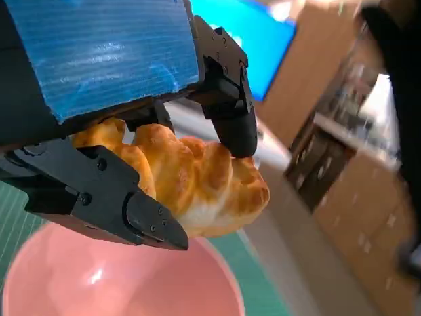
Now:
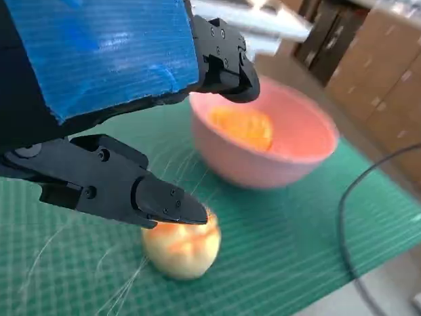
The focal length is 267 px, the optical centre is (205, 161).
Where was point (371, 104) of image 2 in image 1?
[357, 242]
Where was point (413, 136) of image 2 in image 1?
[401, 289]
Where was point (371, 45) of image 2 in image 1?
[357, 183]
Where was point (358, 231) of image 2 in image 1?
out of view
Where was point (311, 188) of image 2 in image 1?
out of view
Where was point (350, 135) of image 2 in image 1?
[333, 271]
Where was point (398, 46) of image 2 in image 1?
[382, 190]
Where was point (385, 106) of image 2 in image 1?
[370, 246]
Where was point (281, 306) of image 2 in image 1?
out of view
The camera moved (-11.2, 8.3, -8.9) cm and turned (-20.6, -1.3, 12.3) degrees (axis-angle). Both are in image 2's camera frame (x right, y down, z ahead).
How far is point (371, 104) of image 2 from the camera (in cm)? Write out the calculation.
Match in image 1: (357, 242)
Lens distortion: small
With the camera's turn undone = (357, 242) rotated by (20.6, 1.3, -12.3) degrees = (365, 110)
Shift in x = 365 - 371 = -6 px, too small to triangulate
Depth ~ 244.9 cm
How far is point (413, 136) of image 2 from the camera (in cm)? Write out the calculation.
Match in image 1: (401, 289)
Lens distortion: small
With the camera's turn undone = (401, 289) rotated by (20.6, 1.3, -12.3) degrees = (408, 145)
Shift in y = 145 - 136 = 9 px, too small to triangulate
Depth ~ 213.5 cm
